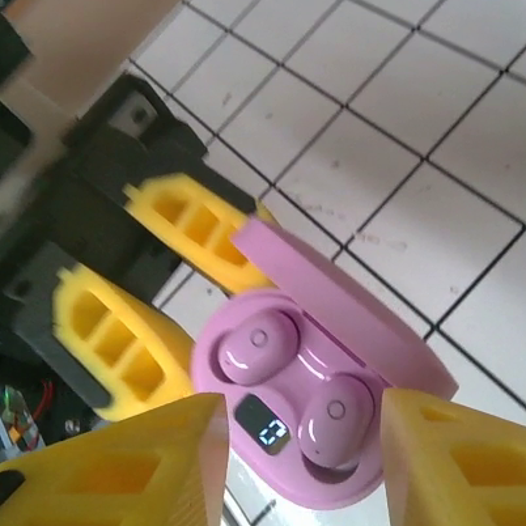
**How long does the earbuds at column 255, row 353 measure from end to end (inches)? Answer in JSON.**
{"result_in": 0.9}

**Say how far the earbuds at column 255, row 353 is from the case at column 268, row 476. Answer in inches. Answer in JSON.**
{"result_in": 1.1}

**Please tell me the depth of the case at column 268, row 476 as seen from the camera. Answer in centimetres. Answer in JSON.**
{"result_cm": 12.3}

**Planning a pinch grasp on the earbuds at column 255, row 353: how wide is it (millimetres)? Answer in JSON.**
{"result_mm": 15}

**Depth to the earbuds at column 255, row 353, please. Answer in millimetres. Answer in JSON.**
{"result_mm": 125}

